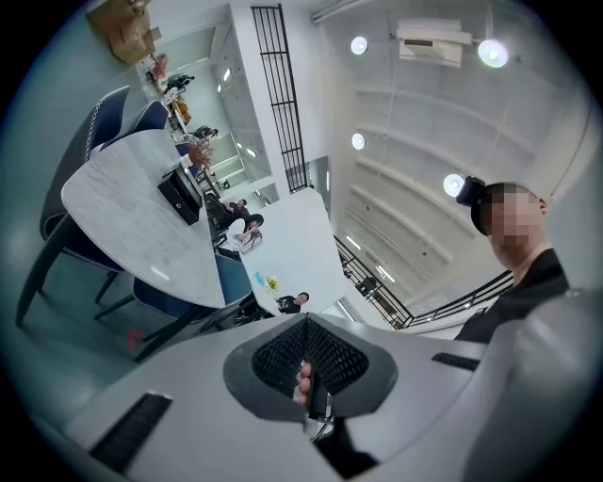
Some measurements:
> Please determine how far apart the box at column 178, row 196 and point column 334, row 265 are.
3.42 m
> How far into the scene is the box at column 178, row 196, counting from the camera?
0.47 m
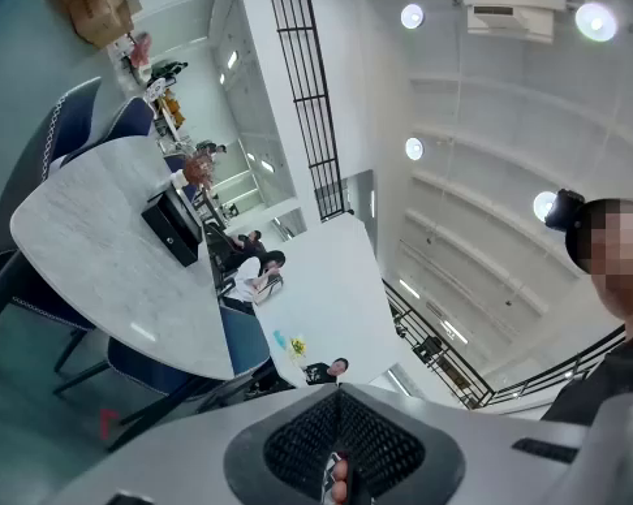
> Please determine how far apart point column 482, row 143 and point column 365, row 147 are.
2.72 m
> How far into the scene is point column 305, row 203, counting from the camera?
4.97 m
